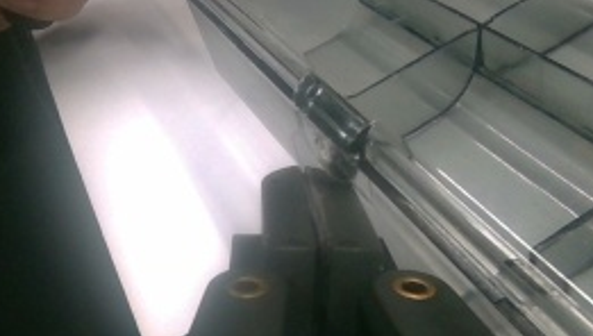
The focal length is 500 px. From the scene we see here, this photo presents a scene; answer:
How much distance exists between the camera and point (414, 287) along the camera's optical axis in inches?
2.88

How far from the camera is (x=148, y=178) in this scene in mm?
168

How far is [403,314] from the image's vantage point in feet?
0.214

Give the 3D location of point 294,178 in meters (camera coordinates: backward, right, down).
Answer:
(-0.109, -0.001, 0.002)

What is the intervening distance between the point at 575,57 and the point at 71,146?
179 millimetres

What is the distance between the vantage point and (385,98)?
0.540 feet

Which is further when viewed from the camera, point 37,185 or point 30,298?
point 37,185

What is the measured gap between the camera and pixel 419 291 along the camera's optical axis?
7.3cm

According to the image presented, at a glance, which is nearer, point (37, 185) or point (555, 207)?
point (555, 207)

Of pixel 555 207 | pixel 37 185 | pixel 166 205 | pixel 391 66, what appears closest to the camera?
pixel 555 207

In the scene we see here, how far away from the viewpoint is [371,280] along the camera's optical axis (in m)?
0.078

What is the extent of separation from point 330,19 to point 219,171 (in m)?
0.081

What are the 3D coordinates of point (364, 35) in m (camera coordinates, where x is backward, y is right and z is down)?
(-0.194, 0.026, -0.051)

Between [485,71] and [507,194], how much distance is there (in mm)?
49

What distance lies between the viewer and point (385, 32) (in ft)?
0.629

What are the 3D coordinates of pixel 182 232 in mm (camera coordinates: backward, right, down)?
(-149, -35, 20)

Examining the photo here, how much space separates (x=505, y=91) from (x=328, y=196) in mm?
89

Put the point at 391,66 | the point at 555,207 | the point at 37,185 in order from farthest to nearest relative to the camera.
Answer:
the point at 37,185 > the point at 391,66 > the point at 555,207

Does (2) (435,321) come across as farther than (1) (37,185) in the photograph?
No

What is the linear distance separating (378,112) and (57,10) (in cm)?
15.4

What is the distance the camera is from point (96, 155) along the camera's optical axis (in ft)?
0.597

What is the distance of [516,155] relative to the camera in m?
0.142
